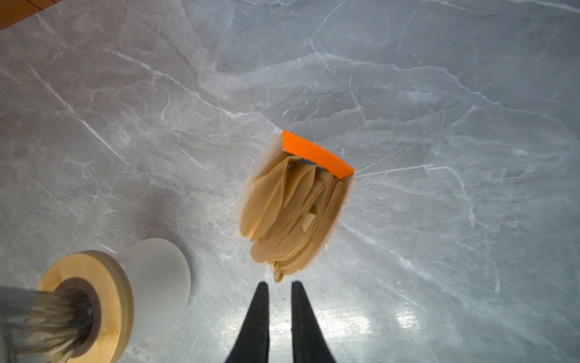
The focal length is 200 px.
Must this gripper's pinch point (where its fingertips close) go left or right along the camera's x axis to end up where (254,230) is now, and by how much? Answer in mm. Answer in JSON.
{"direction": "left", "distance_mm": 25}

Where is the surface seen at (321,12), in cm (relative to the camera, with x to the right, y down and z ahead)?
(5.0, -19.9, 26.6)

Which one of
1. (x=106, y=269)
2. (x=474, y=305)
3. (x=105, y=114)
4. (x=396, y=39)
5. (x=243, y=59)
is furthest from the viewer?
(x=105, y=114)

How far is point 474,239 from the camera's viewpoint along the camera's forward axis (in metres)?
0.204

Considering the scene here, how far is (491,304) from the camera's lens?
0.196 meters

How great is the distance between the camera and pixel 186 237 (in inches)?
10.63

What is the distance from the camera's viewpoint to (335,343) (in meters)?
0.220

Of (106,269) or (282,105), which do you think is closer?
(106,269)

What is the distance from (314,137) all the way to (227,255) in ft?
0.575

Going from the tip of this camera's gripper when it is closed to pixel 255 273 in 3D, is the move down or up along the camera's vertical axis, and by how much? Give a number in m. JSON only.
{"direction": "down", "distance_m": 0.060}

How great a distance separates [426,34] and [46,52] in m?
0.614

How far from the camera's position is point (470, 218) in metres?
0.207

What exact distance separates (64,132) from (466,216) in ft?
1.893

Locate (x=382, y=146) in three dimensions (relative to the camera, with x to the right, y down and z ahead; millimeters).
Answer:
(113, -31, 232)

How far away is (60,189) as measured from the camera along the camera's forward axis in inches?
12.82

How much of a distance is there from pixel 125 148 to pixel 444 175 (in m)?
0.421

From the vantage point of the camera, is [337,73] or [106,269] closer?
[106,269]

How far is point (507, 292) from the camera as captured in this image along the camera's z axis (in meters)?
0.194

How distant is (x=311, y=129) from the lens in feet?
0.822

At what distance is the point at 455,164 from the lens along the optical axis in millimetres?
215

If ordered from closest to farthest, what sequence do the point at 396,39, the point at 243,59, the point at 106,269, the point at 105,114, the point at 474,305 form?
the point at 106,269, the point at 474,305, the point at 396,39, the point at 243,59, the point at 105,114

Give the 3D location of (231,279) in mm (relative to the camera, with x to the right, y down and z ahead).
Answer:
(-64, 120, 251)

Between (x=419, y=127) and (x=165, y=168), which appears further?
(x=165, y=168)

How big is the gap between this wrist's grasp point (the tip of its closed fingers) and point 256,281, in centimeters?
16.8

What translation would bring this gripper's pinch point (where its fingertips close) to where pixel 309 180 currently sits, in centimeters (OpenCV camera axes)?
(2.1, -4.7, 5.5)

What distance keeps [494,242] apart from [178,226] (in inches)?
14.05

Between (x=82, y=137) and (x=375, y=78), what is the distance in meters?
0.444
